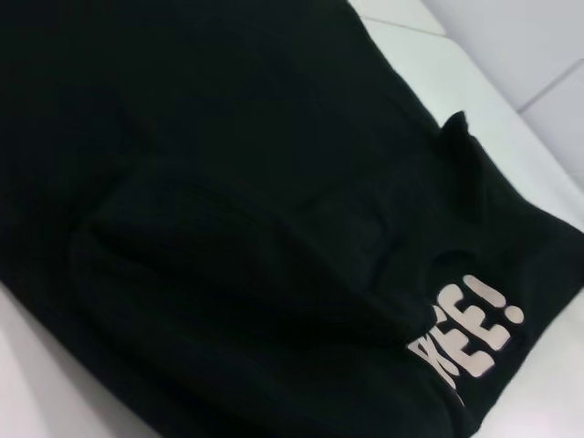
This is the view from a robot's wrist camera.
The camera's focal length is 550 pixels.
How far into the scene is the surface at 466,211, counting from the camera?
Answer: 483 millimeters.
The surface at 149,309 and the surface at 34,393: which is further from the camera?
Answer: The surface at 149,309.
Estimate how far from the lens the surface at 327,127 is.
Answer: 441 millimeters.
Taking 200 millimeters as the threshold, is the surface at 402,211 beyond it from the camera?
Answer: Yep.
Let me know the depth of the surface at 135,395.
Answer: 217 millimeters.
Estimate the camera's range to the surface at 102,323.
Answer: 222 millimeters.
